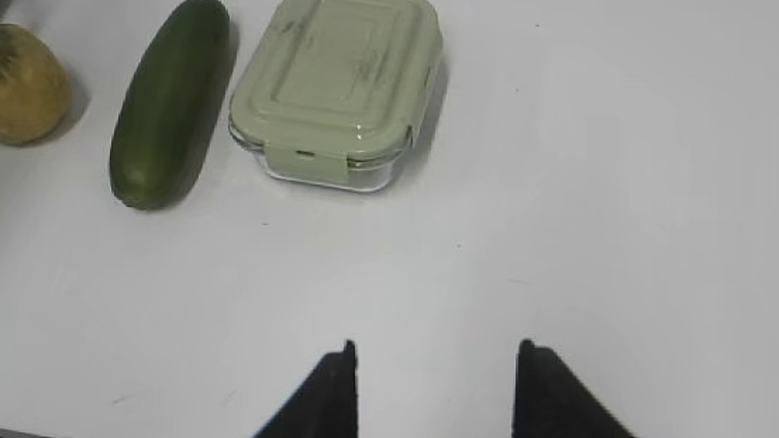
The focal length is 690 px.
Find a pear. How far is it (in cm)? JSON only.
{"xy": [24, 85], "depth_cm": 40.3}
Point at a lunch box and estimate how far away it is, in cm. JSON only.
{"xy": [337, 82], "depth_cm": 39.6}
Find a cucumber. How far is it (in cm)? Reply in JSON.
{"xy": [169, 97], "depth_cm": 41.3}
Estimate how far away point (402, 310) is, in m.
0.38
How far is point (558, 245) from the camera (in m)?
0.41
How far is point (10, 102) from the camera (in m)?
0.40
